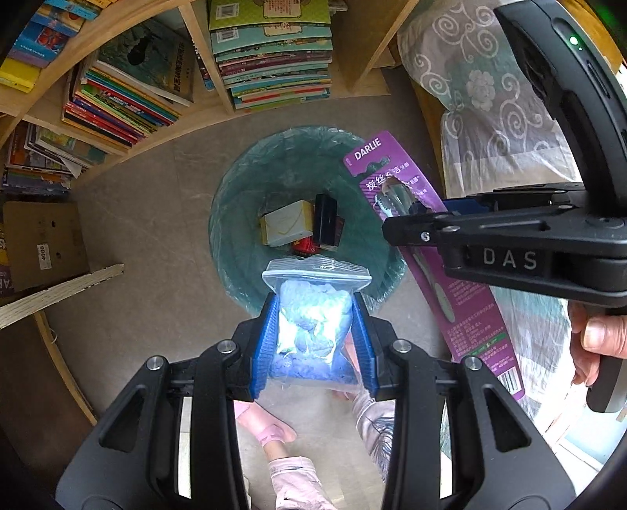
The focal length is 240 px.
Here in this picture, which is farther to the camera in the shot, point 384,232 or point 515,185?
point 515,185

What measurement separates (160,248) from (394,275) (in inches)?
19.32

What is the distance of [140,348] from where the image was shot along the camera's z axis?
483 millimetres

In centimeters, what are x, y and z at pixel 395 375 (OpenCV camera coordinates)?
(2.6, 4.0, 6.5)

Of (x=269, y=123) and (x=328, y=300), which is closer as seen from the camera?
(x=328, y=300)

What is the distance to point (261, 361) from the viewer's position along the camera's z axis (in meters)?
0.077

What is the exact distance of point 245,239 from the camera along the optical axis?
1.147 ft

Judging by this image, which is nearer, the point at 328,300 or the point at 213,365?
the point at 213,365

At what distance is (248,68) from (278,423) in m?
0.810

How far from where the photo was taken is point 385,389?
6.1 centimetres

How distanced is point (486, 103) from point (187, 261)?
63.9 centimetres

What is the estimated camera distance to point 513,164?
23.2 cm

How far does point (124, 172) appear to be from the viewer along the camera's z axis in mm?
440

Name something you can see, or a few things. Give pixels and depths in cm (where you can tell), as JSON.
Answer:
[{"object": "green liner", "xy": [243, 251], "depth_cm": 33.1}, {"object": "wooden board", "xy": [59, 290]}, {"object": "yellow-white box", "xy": [284, 228], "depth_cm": 44.0}, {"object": "purple pack", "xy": [459, 290], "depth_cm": 12.6}]

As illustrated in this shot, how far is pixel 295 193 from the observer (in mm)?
438

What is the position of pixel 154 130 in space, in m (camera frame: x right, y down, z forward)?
(-0.373, -0.272, 0.428)

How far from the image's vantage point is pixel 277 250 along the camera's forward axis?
1.528 ft

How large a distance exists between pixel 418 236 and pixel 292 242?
0.361 m
